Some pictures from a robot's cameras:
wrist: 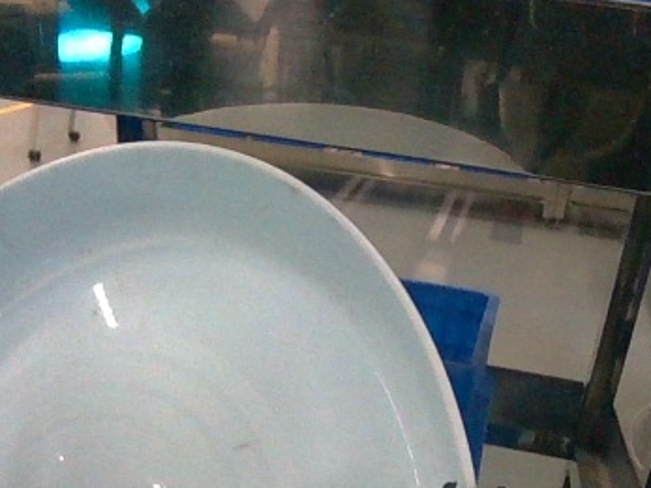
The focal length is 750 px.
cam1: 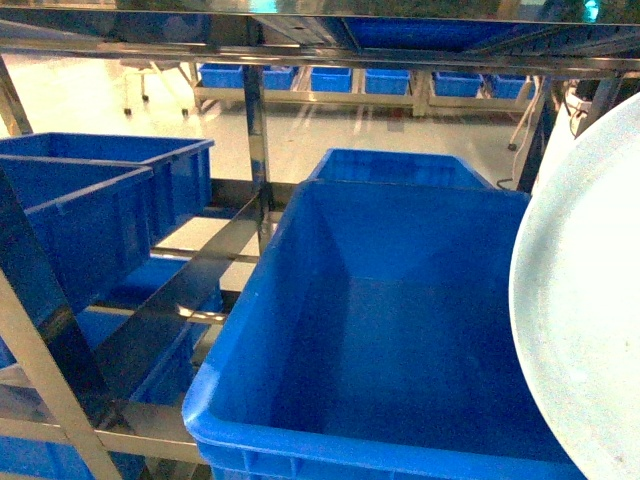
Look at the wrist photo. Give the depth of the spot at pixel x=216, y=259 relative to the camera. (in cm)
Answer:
15.6 centimeters
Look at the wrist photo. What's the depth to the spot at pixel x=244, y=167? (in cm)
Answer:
14.5 centimeters
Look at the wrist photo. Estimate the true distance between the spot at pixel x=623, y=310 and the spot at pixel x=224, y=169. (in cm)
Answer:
89.7 centimeters
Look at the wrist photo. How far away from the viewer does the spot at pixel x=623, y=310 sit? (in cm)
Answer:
94.4 centimeters
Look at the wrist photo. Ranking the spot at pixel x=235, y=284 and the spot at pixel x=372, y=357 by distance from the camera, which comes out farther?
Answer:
The spot at pixel x=235, y=284
